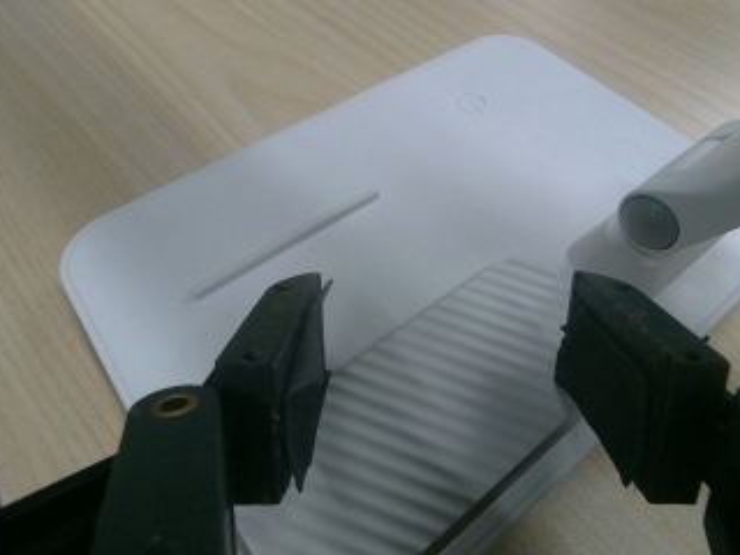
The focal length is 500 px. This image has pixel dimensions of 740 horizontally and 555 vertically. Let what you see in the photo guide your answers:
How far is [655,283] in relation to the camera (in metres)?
0.11

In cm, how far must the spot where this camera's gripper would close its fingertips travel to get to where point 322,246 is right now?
3.9

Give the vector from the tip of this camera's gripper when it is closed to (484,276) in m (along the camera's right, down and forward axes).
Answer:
(0.014, -0.007, 0.016)

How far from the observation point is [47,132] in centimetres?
17.5

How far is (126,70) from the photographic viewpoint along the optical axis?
7.57 inches

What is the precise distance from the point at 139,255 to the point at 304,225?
0.04 metres

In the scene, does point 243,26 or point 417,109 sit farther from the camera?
point 243,26

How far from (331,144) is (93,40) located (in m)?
0.12

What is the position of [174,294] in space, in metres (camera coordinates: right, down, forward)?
(-0.048, 0.004, 0.128)

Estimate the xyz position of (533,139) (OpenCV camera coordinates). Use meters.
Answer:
(0.052, -0.043, 0.156)

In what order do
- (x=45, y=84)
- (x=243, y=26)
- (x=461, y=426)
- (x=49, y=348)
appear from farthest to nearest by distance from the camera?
(x=243, y=26) > (x=45, y=84) > (x=49, y=348) > (x=461, y=426)

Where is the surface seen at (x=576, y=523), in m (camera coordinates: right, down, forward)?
(0.047, 0.055, 0.110)

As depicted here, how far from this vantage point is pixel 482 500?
10.3 cm

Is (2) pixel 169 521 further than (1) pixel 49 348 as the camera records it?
No

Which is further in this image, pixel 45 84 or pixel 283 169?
pixel 45 84

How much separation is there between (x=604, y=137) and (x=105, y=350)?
15.5 cm

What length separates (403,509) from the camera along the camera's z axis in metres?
0.10

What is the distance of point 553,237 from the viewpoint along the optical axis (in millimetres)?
134

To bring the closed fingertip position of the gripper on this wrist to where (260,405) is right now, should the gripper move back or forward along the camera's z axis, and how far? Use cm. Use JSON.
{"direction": "back", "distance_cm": 4.3}

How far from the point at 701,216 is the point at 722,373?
0.156ft

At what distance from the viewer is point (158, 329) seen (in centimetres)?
12.3

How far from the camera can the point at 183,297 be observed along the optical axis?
0.419 ft

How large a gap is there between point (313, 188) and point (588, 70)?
130mm

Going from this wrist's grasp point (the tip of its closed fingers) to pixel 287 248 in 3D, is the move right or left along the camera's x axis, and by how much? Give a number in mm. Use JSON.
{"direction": "left", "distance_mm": 37}

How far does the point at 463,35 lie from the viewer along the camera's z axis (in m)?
0.21

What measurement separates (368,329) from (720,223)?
7.8cm

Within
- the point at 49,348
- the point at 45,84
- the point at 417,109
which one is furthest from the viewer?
the point at 45,84
